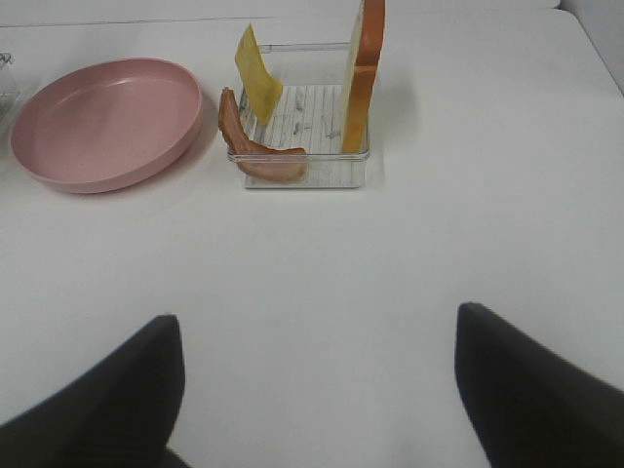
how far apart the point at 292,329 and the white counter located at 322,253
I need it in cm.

7.5 cm

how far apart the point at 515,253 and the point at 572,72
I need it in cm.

28.3 cm

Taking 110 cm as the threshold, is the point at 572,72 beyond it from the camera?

no

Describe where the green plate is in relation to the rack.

There is no green plate, but a pink one sits to the left of the rack.

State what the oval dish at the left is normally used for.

It is normally used for holding or serving food.

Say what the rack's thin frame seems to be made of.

The frame seems to be made of metal wire.

